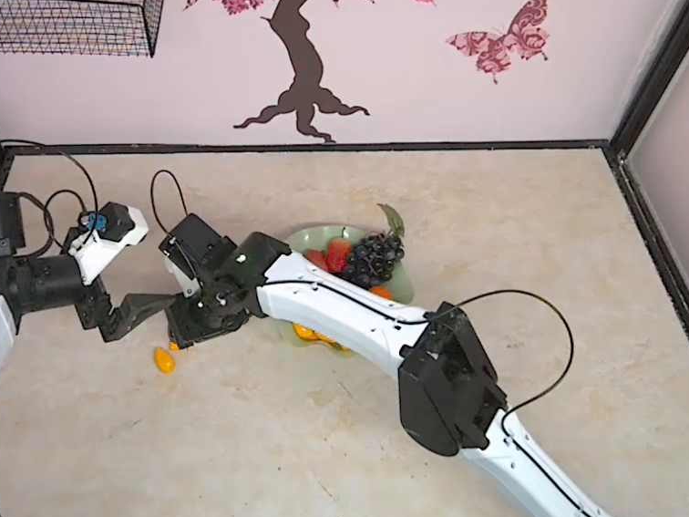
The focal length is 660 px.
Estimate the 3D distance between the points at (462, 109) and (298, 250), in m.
0.451
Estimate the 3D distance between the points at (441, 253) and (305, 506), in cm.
45.9
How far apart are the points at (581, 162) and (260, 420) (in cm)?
75.8
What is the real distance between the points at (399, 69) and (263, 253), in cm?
57.7
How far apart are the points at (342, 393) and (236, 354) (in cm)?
16.4
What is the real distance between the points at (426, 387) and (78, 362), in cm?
57.2
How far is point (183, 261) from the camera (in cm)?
78.6
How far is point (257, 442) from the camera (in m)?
0.888
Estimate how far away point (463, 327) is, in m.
0.627
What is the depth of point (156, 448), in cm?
89.1
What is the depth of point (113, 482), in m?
0.872
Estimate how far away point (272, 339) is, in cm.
98.6
